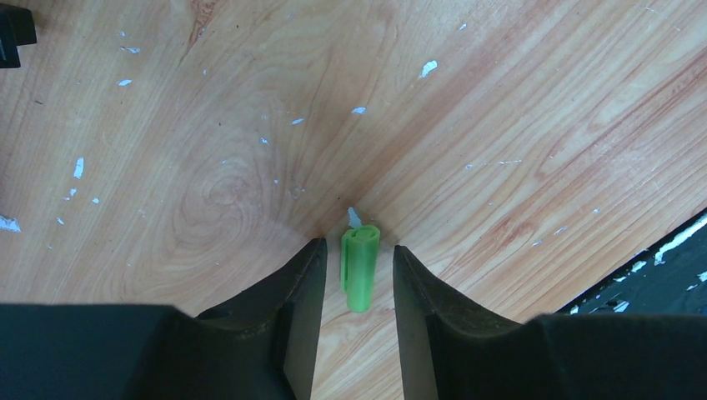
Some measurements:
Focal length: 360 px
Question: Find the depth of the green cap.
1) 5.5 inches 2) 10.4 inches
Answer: 1) 5.5 inches

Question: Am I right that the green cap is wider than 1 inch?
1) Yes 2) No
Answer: 2) No

